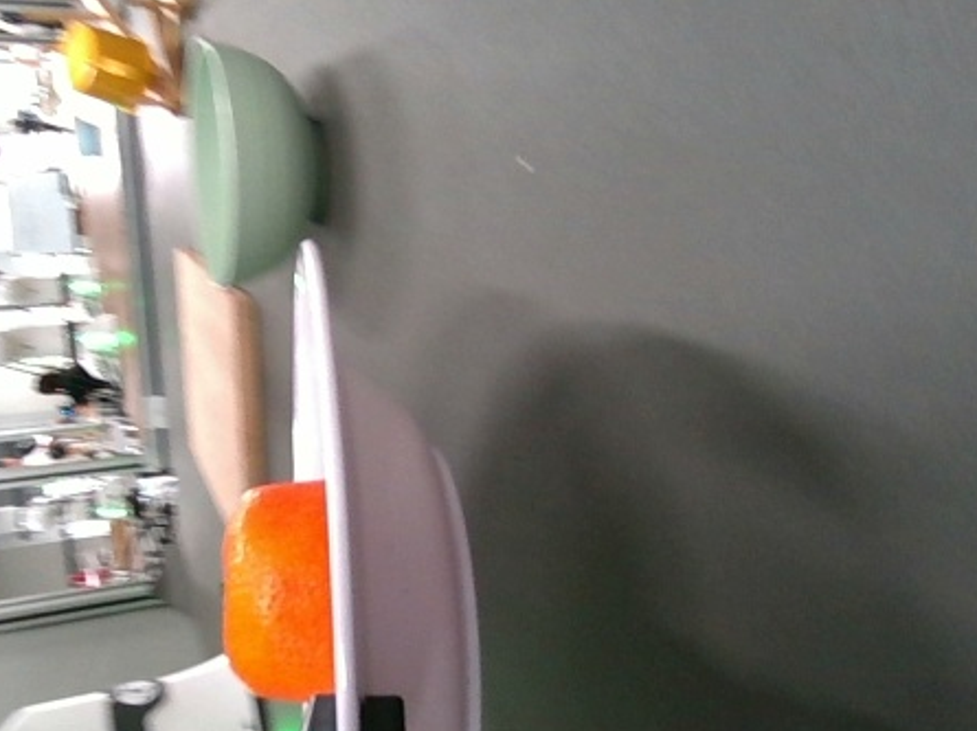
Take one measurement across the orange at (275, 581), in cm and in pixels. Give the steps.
Real span ≈ 5.6 cm
Edge pixels: (272, 484), (280, 701)
Apparent span = √((280 − 272)² + (701 − 484)²) = 217 px
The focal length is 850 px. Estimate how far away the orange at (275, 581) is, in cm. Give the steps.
Depth = focal length × real span ÷ apparent span = 850 × 5.6 ÷ 217 = 21.9 cm
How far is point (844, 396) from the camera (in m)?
0.164
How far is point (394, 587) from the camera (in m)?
0.161
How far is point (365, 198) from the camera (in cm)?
40.3
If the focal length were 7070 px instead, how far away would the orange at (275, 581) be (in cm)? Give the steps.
Depth = focal length × real span ÷ apparent span = 7070 × 5.6 ÷ 217 = 182.5 cm
